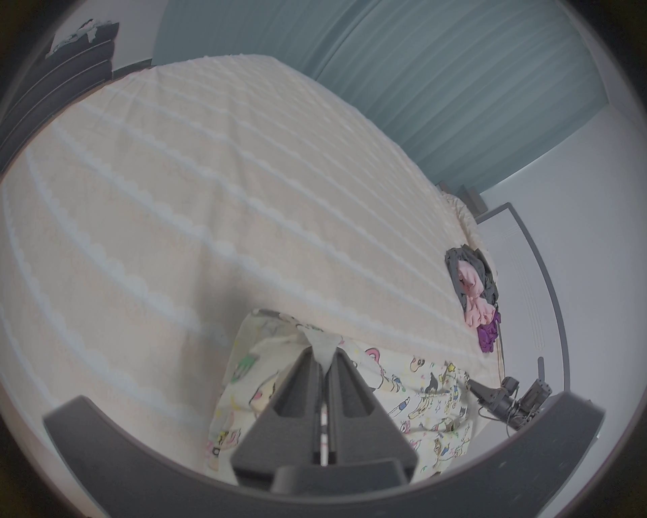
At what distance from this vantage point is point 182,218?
5.99 inches

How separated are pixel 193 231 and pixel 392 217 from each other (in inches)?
16.18

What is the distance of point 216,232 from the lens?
17.0 cm

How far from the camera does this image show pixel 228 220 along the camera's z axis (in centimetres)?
18.3

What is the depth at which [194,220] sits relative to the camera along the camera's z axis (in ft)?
0.52

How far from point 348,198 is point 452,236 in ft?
2.32

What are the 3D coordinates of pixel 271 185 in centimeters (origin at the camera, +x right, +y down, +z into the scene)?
(-7.4, -10.8, 23.9)

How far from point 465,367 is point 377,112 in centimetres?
151.7

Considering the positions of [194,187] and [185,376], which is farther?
[194,187]

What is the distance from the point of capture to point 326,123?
45.3 centimetres

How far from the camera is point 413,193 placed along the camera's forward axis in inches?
24.65

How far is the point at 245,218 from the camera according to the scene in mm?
196

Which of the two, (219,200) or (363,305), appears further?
(363,305)

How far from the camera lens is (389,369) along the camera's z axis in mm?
215

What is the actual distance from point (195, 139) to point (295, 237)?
0.22 metres

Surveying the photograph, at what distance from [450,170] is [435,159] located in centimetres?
23.3

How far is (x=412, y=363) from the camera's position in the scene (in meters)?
0.24

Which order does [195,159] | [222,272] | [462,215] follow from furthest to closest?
[462,215] → [195,159] → [222,272]

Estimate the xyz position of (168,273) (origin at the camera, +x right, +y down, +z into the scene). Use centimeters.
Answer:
(-14.2, 1.3, 12.8)

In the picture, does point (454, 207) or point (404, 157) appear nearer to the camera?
point (404, 157)

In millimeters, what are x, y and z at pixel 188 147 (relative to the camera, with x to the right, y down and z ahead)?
(-189, -157, 181)

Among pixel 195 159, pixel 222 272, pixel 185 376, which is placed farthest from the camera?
pixel 195 159
